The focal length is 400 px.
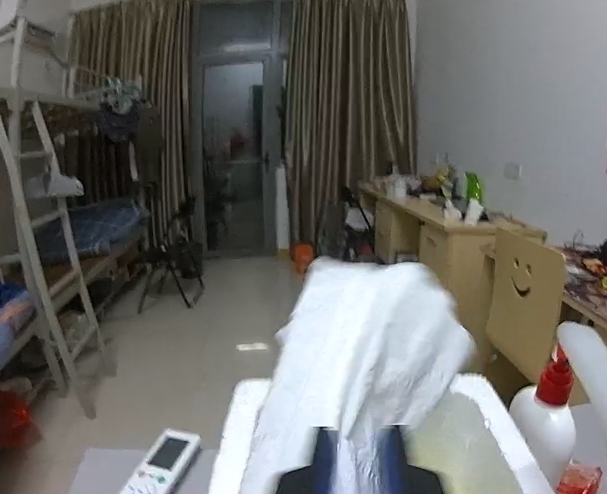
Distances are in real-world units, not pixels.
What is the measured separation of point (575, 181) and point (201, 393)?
6.564 ft

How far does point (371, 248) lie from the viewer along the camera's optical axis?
9.996ft

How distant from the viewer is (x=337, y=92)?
345.9 cm

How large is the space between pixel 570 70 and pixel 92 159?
3.734 meters

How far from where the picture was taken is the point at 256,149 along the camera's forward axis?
12.205 ft

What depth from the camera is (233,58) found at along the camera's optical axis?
3.502m

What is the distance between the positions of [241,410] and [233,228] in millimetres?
3723

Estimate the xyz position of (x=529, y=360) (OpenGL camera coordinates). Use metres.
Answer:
(0.680, -0.321, -1.017)

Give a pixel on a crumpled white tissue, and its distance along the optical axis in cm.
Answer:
(373, 338), 12.5 cm

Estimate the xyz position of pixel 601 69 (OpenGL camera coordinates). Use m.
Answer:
(1.211, 0.873, -1.232)

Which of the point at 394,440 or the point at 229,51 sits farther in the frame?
the point at 229,51

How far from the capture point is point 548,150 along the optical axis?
167.7cm

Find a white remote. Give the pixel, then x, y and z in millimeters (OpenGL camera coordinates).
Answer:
[149, 486], at (-160, -221, -313)

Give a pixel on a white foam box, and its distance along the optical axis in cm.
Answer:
(509, 453), 17.0 cm

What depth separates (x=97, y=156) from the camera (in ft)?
11.014

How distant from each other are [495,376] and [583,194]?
3.027 ft

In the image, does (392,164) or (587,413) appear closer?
(587,413)

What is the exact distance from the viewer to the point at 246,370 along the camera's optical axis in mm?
1908

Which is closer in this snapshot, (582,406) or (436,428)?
(436,428)

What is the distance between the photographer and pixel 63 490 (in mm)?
1075
